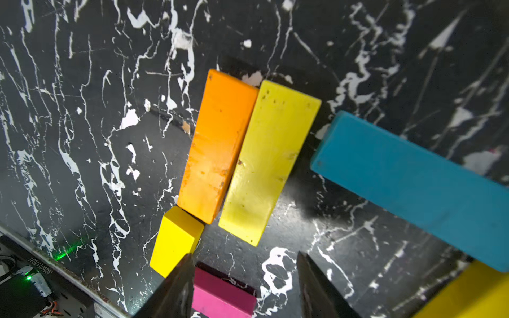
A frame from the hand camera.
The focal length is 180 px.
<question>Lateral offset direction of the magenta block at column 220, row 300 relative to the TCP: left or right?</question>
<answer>left</answer>
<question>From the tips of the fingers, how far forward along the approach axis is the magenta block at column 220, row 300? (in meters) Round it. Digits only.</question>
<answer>0.02</answer>
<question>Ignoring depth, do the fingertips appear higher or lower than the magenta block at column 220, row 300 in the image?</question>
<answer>Higher.</answer>
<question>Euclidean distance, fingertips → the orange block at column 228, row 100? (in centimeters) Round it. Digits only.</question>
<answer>8</answer>
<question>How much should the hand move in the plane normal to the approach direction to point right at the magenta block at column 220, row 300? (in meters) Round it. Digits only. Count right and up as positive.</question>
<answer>[-0.02, -0.07]</answer>
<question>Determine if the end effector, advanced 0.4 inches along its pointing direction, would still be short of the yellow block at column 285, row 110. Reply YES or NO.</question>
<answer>YES.</answer>
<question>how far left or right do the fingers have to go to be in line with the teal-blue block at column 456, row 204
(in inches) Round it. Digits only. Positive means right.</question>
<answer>3</answer>
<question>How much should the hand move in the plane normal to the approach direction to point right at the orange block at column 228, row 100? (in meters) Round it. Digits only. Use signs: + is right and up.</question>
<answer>[-0.01, 0.07]</answer>
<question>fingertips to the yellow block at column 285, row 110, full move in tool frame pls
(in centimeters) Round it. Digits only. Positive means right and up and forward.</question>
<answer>[2, 7, 2]</answer>
